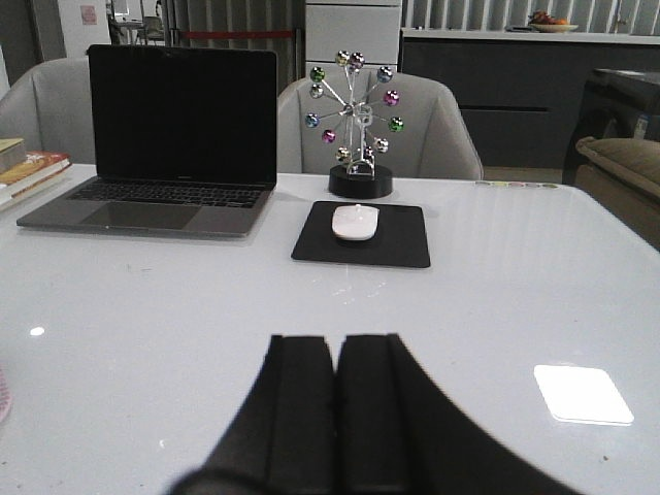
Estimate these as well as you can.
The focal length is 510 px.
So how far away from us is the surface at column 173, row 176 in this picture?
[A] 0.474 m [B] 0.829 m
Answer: B
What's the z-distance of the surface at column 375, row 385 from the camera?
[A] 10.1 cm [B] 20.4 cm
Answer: A
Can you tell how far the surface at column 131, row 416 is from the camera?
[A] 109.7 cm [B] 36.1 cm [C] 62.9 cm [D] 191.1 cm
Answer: B
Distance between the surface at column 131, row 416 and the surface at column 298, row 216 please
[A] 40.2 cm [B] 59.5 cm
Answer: A
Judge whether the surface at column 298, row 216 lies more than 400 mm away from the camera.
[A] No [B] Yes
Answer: B
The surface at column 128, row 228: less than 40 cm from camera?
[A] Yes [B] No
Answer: B
